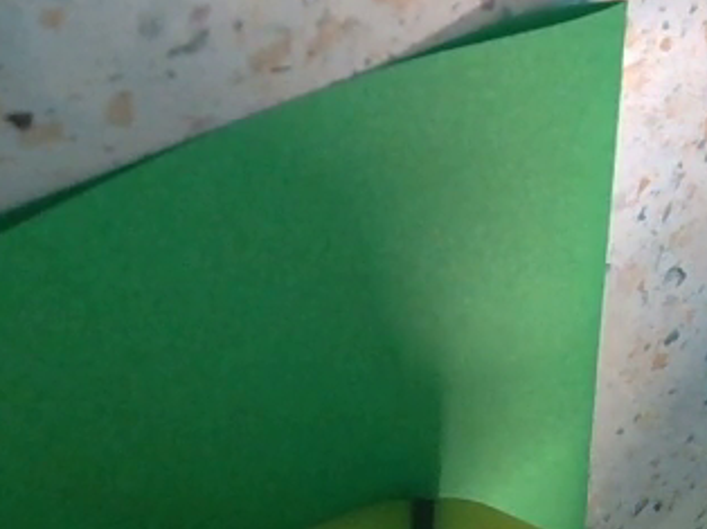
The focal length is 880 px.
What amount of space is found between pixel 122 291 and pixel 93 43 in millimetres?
17

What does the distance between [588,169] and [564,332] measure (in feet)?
0.062

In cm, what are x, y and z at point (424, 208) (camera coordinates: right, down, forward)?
(0.6, -0.5, 7.3)

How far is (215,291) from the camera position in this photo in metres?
0.065

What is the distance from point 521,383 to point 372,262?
2.9 centimetres

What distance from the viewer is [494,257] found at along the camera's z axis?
80 millimetres

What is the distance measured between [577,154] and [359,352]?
2.8 centimetres

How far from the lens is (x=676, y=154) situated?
93mm

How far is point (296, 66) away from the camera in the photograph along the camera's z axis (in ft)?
0.200

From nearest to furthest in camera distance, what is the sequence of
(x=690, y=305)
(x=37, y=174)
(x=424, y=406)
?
(x=37, y=174), (x=424, y=406), (x=690, y=305)

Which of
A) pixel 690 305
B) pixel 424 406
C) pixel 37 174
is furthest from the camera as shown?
pixel 690 305

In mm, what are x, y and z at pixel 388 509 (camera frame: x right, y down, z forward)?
(4, 24, 86)

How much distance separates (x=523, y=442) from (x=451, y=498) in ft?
0.043

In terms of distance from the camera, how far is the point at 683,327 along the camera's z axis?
0.368 feet

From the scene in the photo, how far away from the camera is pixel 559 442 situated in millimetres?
102

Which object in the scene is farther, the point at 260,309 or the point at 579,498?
the point at 579,498

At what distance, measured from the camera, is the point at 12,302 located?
0.056 metres

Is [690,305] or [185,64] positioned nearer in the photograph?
[185,64]

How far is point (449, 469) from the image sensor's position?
9.1 cm

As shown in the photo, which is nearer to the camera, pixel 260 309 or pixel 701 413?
pixel 260 309

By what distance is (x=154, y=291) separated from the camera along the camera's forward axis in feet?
0.202

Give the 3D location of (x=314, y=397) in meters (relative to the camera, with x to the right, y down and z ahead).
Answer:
(-0.003, 0.011, 0.075)

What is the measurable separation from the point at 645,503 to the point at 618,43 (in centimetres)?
7.8
